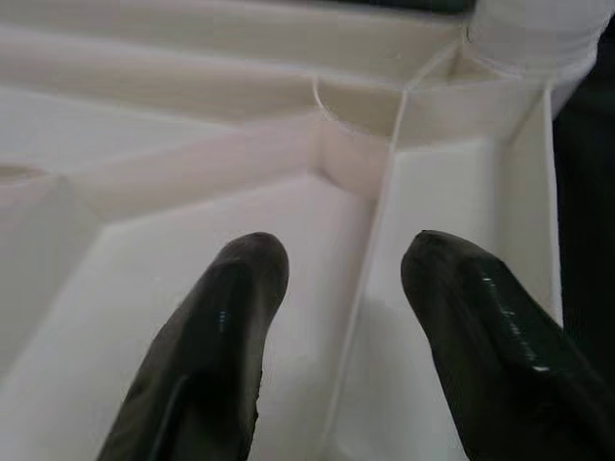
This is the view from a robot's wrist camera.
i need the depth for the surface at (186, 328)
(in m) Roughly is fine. 0.06 m
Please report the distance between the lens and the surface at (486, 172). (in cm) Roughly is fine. 18 cm
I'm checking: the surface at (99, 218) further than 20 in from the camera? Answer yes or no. no
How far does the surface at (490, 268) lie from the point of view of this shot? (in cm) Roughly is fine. 7 cm
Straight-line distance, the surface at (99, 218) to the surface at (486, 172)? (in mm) 178 mm
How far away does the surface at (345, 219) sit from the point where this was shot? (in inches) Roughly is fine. 7 in
